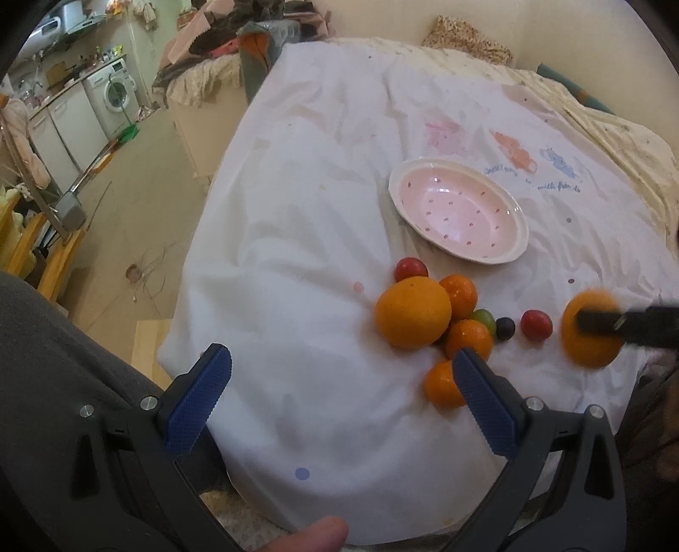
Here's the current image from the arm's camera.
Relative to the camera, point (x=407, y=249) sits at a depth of 27.0 centimeters.
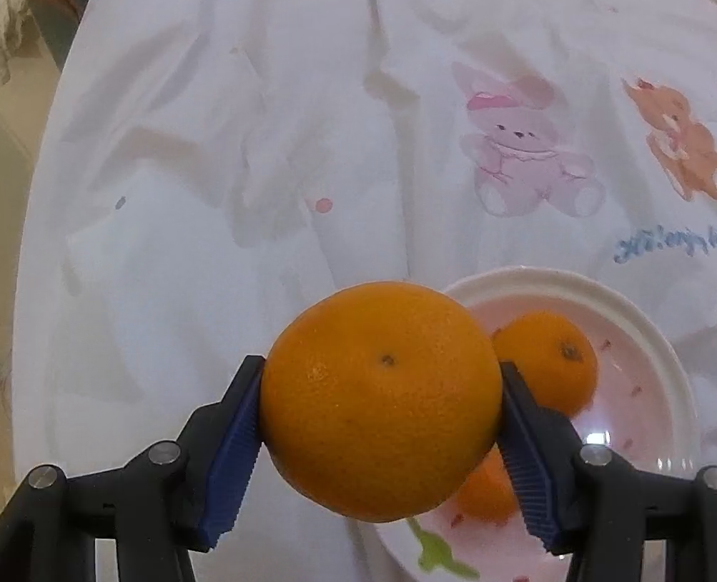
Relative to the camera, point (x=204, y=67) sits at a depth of 30.6 centimeters.
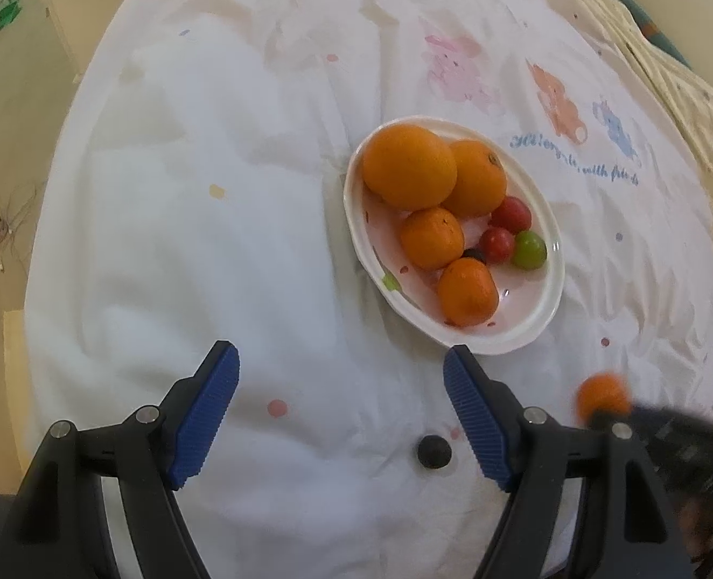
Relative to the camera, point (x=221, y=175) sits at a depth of 18.1 centimeters.
